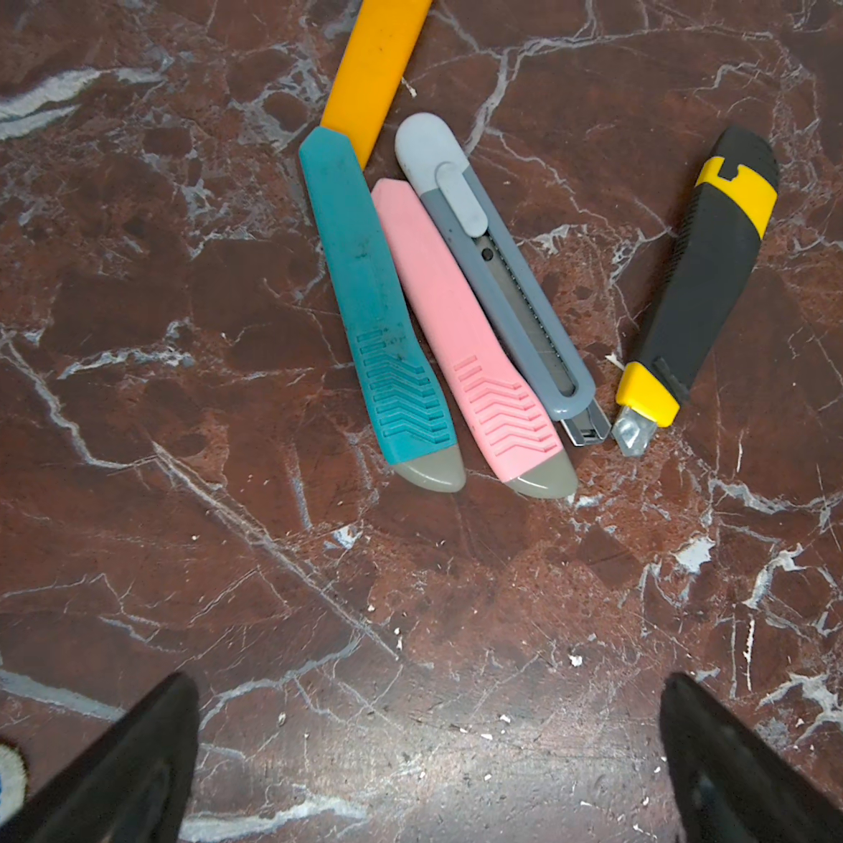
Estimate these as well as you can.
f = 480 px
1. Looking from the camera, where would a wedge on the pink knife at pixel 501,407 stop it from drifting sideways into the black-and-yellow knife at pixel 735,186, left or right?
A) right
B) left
A
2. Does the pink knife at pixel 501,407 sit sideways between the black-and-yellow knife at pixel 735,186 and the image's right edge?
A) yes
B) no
B
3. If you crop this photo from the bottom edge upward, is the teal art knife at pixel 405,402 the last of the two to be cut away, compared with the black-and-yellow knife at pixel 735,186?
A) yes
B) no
B
